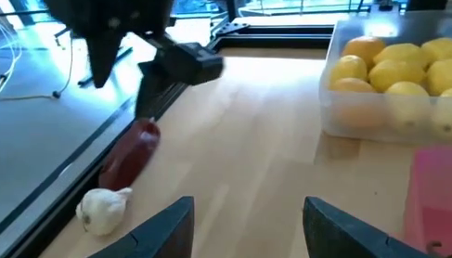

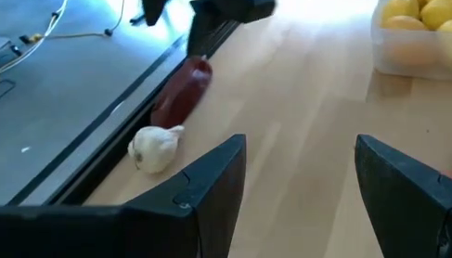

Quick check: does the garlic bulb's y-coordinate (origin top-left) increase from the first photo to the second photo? No.
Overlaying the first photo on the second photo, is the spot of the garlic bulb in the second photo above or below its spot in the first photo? Above.
